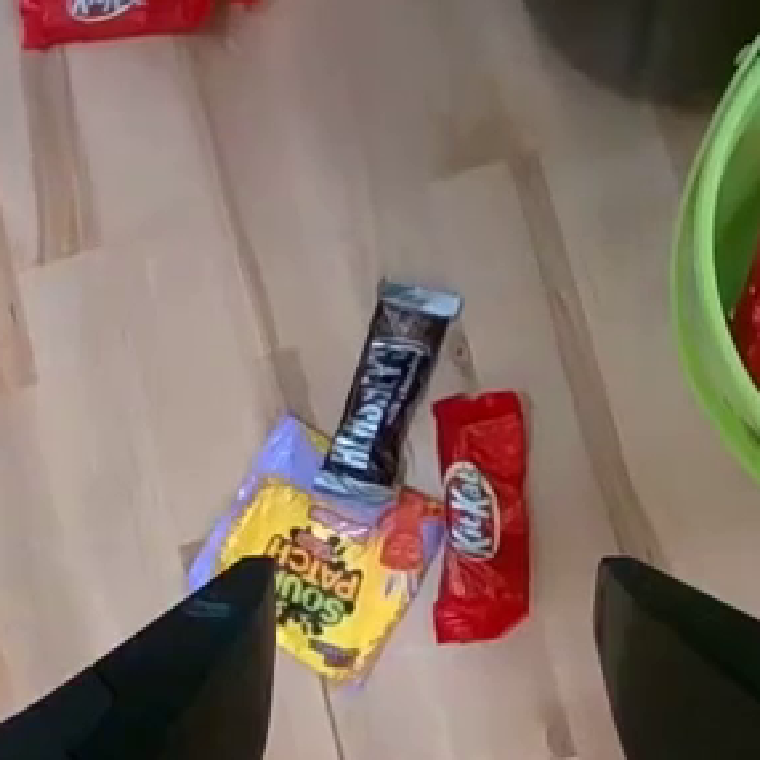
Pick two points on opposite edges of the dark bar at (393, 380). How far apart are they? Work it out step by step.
True span ~ 7.9 cm
Edge pixels: (361, 484), (423, 287)
Apparent span = sqrt((423 - 361)**2 + (484 - 287)**2) = 207 px
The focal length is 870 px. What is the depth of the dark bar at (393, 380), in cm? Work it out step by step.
Depth = focal length * true span / apparent span = 870 * 7.9 / 207 = 33.2 cm
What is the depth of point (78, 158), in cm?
36.1
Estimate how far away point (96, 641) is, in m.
0.351
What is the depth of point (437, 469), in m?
0.329
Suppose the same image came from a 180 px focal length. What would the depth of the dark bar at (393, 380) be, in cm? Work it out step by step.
Depth = focal length * true span / apparent span = 180 * 7.9 / 207 = 6.9 cm
